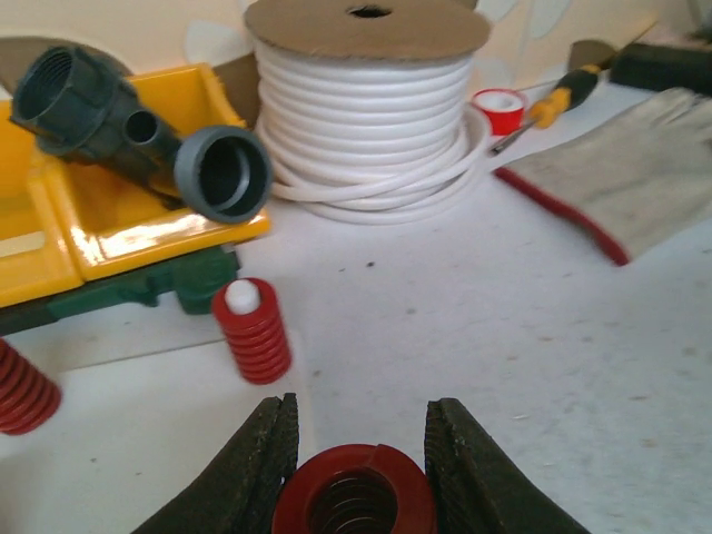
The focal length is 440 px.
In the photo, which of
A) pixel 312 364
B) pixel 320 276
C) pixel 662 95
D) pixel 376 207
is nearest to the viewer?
pixel 312 364

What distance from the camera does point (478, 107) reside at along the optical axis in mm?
396

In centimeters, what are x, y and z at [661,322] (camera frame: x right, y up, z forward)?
(17.8, -3.0, 25.5)

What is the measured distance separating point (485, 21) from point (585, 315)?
21.1cm

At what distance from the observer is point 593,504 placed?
0.624ft

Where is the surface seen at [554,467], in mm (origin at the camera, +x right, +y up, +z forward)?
(90, -92, 202)

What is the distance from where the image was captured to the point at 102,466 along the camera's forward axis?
0.655 ft

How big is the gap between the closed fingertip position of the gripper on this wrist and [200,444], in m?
0.141

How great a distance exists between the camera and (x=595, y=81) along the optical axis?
0.434 m

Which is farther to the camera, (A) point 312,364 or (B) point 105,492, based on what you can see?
(A) point 312,364

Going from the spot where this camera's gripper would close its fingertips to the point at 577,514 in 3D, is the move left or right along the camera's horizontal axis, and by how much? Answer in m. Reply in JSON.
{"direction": "right", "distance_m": 0.093}

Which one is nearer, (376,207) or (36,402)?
(36,402)

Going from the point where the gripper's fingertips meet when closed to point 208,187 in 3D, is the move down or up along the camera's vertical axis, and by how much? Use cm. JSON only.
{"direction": "up", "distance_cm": 8.6}

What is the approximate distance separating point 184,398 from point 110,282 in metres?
0.102

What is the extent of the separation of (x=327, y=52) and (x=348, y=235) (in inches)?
4.85

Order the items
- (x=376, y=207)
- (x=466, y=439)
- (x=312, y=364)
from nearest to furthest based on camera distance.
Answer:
1. (x=466, y=439)
2. (x=312, y=364)
3. (x=376, y=207)

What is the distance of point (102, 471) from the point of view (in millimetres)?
199

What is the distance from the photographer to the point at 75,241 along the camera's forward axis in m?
0.257

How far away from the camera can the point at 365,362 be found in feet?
0.807

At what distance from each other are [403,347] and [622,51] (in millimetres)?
447

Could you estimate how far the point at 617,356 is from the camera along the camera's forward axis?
24.1 cm

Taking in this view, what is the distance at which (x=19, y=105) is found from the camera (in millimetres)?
245

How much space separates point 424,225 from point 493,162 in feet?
0.328

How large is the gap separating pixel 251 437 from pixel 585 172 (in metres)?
0.346

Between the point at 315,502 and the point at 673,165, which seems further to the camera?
the point at 673,165

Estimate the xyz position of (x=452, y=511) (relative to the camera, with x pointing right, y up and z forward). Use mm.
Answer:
(16, -44, 79)

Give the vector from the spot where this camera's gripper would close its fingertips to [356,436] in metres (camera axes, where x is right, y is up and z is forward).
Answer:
(-0.004, -0.048, 0.121)
